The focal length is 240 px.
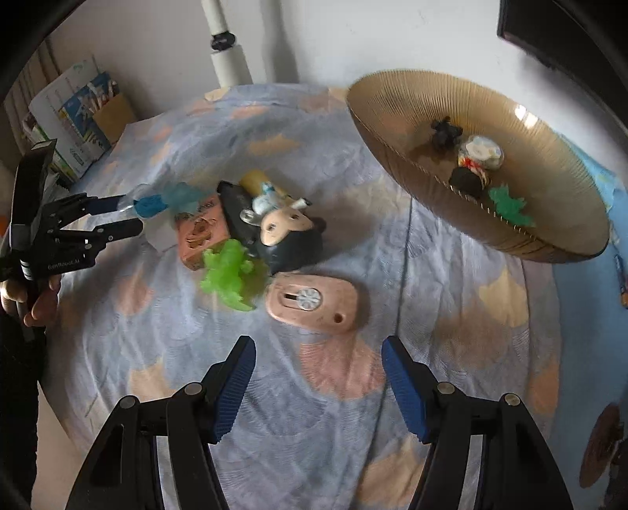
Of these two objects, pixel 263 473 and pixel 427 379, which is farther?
pixel 263 473

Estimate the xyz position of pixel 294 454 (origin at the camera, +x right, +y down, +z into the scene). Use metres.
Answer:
(-0.013, 0.100, 0.111)

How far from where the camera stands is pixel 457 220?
11.7 centimetres

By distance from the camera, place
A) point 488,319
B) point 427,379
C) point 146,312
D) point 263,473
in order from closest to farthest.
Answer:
point 427,379 < point 263,473 < point 488,319 < point 146,312

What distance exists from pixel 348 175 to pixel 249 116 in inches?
6.59

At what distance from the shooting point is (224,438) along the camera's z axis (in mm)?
117

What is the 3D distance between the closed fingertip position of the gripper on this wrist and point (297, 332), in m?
0.019

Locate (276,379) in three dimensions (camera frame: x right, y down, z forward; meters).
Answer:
(-0.023, 0.059, 0.132)

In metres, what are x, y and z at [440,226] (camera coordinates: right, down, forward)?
(0.095, -0.039, 0.166)

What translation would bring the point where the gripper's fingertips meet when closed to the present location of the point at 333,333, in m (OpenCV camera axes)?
(0.009, -0.004, 0.010)

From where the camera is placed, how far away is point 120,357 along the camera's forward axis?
144 millimetres

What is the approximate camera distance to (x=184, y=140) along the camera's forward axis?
0.246 m

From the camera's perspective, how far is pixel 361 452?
0.353 ft

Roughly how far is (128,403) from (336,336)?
0.374 feet

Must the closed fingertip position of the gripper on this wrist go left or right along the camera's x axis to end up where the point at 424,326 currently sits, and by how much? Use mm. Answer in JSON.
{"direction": "right", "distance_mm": 65}

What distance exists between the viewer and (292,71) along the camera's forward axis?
0.277 meters

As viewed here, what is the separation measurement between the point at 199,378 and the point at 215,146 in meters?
0.247

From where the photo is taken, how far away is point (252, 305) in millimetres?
153

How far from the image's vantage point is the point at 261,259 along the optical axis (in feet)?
0.518

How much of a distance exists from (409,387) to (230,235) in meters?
0.147

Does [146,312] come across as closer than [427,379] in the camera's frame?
No

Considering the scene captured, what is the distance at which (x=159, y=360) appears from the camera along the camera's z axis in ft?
0.466

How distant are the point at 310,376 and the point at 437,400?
80 millimetres

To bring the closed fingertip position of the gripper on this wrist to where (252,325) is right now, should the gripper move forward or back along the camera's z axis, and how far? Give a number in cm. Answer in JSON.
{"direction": "forward", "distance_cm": 1.9}

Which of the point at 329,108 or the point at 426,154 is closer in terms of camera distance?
the point at 426,154

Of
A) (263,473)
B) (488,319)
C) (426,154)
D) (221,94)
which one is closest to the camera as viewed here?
(263,473)

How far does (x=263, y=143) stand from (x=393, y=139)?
5.55 inches
